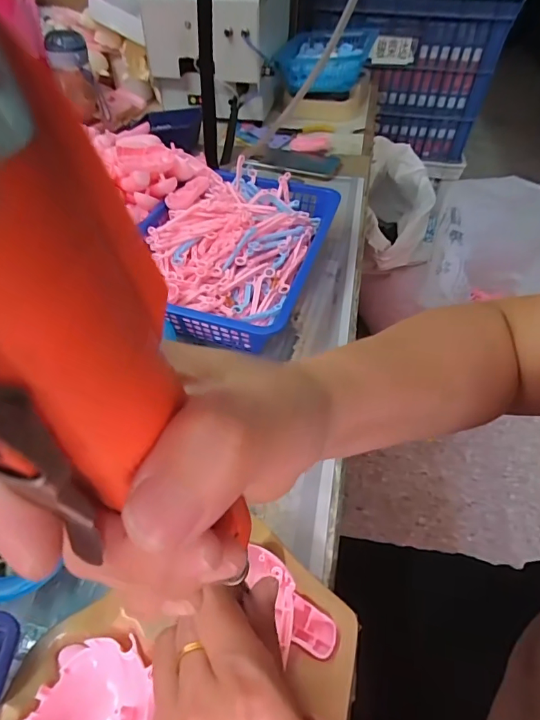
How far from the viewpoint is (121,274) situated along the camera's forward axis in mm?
87

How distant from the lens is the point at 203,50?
528 millimetres

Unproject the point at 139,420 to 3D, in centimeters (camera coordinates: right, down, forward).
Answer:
(-2.8, 1.3, 9.4)

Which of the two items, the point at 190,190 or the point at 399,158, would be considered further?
the point at 399,158

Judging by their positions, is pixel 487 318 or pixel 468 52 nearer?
pixel 487 318

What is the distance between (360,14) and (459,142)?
47.8 centimetres

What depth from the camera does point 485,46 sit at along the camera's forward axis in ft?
3.726

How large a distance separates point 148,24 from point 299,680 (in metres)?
0.913

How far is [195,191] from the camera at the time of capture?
548mm

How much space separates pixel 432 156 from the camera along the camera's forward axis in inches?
55.89

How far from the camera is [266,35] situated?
0.807 metres

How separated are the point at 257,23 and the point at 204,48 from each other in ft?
0.893

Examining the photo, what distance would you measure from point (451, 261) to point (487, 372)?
1.058 metres

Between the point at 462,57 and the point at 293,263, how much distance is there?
1054 mm

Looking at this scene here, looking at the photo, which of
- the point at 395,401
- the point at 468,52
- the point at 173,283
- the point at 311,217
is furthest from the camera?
the point at 468,52

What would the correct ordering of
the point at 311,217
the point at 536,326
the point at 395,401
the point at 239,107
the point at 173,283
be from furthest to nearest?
the point at 239,107 → the point at 311,217 → the point at 173,283 → the point at 536,326 → the point at 395,401

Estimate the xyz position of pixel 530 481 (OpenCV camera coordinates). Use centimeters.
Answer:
(65.1, 30.5, 114.3)

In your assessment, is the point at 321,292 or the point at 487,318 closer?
the point at 487,318

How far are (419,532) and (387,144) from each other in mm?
977

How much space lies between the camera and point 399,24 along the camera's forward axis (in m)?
1.119

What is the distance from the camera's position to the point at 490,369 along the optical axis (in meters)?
0.276

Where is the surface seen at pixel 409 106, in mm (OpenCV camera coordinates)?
(401, -733, 1306)

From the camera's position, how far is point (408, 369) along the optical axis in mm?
223
